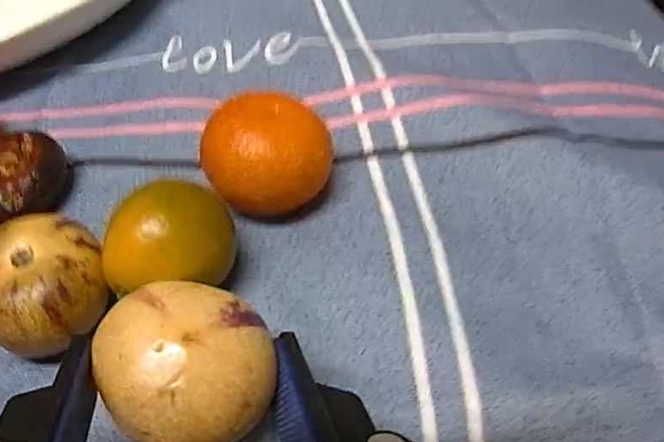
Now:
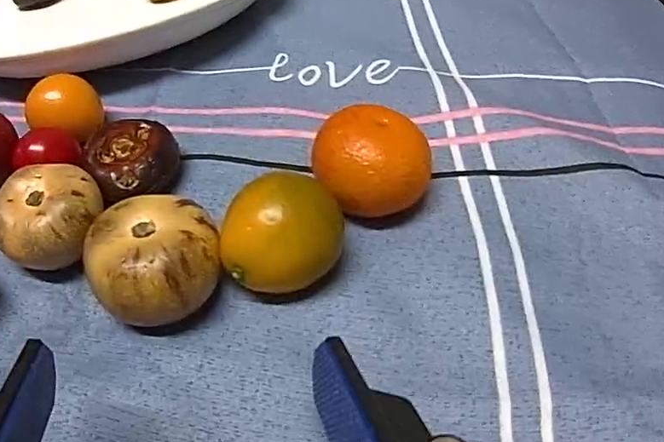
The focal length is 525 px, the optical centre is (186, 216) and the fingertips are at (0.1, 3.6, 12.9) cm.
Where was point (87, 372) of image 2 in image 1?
out of view
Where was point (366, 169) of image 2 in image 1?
[255, 166]
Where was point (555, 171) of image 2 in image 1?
[476, 143]
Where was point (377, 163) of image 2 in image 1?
[267, 157]
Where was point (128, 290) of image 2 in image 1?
[9, 326]
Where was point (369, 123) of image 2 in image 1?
[258, 114]
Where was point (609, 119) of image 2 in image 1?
[536, 78]
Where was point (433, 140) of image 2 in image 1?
[337, 120]
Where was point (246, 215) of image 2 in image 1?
[123, 233]
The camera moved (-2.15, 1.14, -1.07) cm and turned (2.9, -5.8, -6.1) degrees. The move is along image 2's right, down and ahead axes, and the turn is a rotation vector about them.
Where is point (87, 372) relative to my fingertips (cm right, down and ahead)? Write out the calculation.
Same point in image 1: out of view, so can't triangulate
Estimated depth ≈ 16.2 cm
Right of the camera ≈ -3.2 cm
Down from the camera ≈ 5.0 cm
Offset = (right, down, depth) - fingertips = (-3.2, 5.0, 16.2) - (0.1, 3.6, 12.9) = (-3.3, 1.4, 3.3) cm
Between the fingers? no
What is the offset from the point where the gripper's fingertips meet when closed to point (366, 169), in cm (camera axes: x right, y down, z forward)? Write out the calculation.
Same point in image 1: (255, 166)
Lens distortion: too large to triangulate
Estimated depth ≈ 16.8 cm
Right of the camera ≈ 6.0 cm
Down from the camera ≈ -1.6 cm
Offset = (right, down, depth) - fingertips = (6.0, -1.6, 16.8) - (0.1, 3.6, 12.9) = (5.9, -5.2, 3.9) cm
Between the fingers? no
